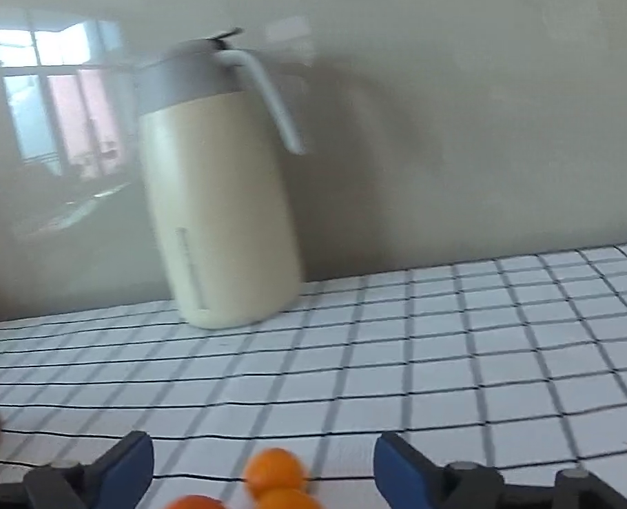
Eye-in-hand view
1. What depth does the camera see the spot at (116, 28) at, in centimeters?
around 55.9 cm
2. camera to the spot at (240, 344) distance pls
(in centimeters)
around 44.6 cm
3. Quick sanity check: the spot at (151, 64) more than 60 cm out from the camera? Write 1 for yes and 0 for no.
0
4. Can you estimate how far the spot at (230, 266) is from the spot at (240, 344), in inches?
around 2.8 in
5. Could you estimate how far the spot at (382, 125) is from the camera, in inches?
around 21.2 in
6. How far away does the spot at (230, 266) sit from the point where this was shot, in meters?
around 0.464 m
